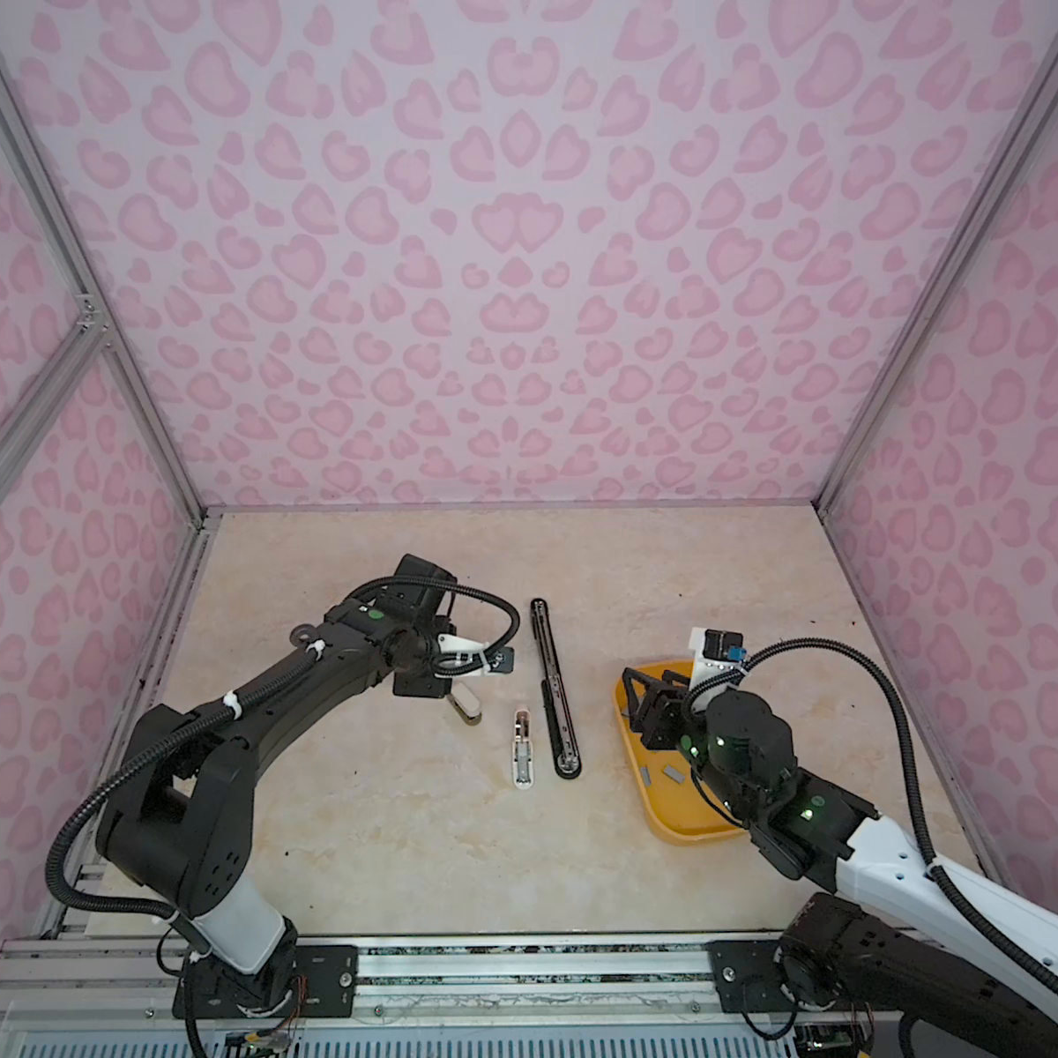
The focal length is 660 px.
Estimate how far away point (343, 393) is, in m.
1.090
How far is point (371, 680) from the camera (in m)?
0.631
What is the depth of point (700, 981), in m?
0.758
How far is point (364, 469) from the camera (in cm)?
121.2
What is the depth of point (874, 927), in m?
0.615
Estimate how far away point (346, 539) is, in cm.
120.6
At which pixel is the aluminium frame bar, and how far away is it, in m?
(83, 332), 0.911 m
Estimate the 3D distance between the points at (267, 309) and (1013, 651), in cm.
112.5
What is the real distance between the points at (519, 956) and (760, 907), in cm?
30.0
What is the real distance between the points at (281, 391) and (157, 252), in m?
0.257
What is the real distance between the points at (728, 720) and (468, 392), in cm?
69.6
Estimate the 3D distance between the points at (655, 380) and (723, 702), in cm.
63.1
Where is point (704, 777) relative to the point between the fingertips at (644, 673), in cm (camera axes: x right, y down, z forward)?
2.5, 8.0, -14.2
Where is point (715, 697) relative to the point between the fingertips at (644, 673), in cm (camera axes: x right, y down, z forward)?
2.2, -0.7, -17.9
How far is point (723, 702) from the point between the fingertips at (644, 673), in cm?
18.7
